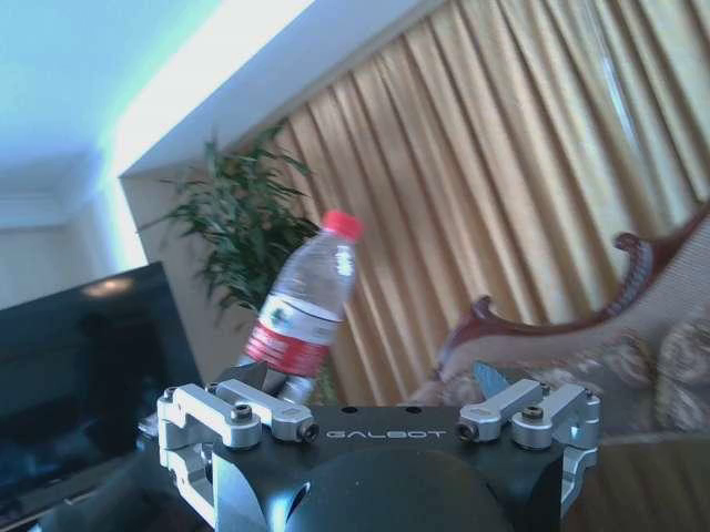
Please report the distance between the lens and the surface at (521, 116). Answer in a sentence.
Measured from the camera, the surface at (521, 116) is 2126 mm away.
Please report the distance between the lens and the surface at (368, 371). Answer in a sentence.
Measured from the camera, the surface at (368, 371) is 2823 mm away.
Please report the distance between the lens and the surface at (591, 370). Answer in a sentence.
Measured from the camera, the surface at (591, 370) is 1404 mm away.
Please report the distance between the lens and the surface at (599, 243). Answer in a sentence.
Measured from the camera, the surface at (599, 243) is 2035 mm away.
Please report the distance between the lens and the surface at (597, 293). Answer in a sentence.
Measured from the camera, the surface at (597, 293) is 2072 mm away.
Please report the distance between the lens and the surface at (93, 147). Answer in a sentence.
Measured from the camera, the surface at (93, 147) is 2743 mm away.
